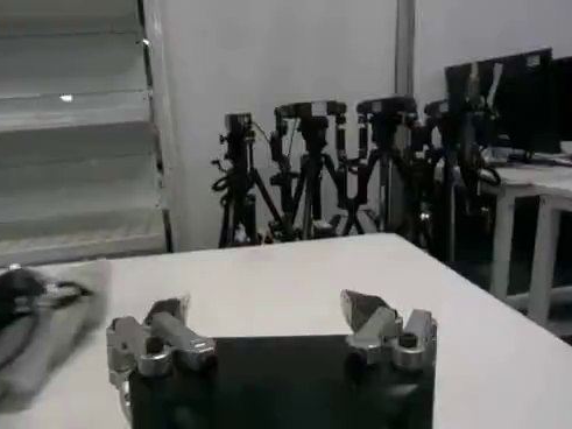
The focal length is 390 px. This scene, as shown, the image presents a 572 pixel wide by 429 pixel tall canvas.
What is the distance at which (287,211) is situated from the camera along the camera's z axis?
1.327 metres

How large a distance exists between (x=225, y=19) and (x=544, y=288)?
1524 millimetres

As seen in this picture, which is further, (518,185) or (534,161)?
(534,161)

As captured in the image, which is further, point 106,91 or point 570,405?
point 106,91

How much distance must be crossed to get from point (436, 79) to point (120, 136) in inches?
56.99

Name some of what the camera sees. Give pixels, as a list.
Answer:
- shirt (22, 337)

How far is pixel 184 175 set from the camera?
1.614m

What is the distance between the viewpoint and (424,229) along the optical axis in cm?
130.8

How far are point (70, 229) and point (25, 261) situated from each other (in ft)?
0.701

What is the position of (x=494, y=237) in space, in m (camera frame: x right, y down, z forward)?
(0.761, 0.084, 1.458)

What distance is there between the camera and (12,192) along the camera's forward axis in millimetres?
1328

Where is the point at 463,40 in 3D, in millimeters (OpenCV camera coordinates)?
(826, -813, 1868)

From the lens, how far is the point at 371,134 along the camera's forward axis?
1552mm

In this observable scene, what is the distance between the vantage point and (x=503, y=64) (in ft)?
4.923

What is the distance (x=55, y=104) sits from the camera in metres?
1.312

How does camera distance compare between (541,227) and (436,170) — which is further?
(436,170)

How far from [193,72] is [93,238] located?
826mm

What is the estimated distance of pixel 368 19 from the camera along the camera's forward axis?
175.1 centimetres
